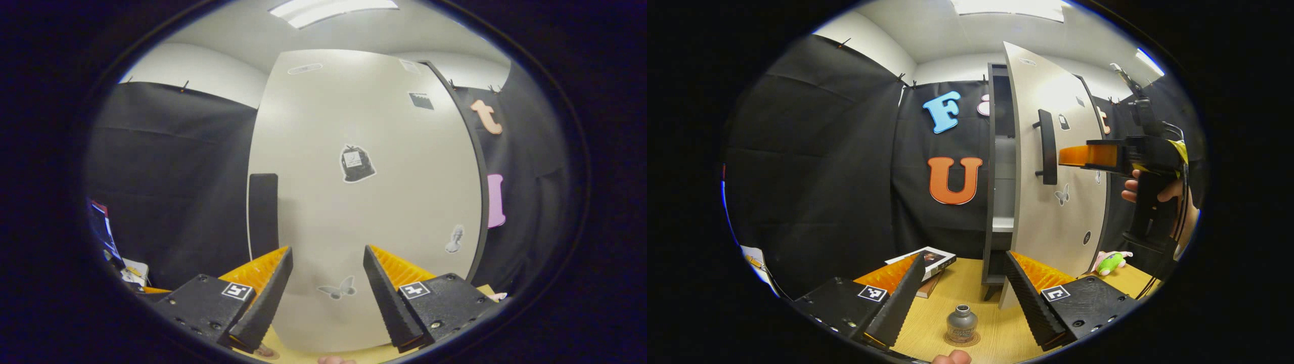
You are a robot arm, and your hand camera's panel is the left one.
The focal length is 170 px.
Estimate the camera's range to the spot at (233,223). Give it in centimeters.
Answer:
It's about 79.4 cm away.
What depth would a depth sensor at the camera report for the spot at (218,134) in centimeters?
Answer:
102.4 cm, roughly.
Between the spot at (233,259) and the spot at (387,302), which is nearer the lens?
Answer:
The spot at (387,302) sits closer.
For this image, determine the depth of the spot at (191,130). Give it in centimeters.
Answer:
That's 79.0 cm.
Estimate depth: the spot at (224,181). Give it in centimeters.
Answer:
The depth is 89.9 cm.
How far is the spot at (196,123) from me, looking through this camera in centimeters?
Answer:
It's roughly 80.8 cm from the lens.
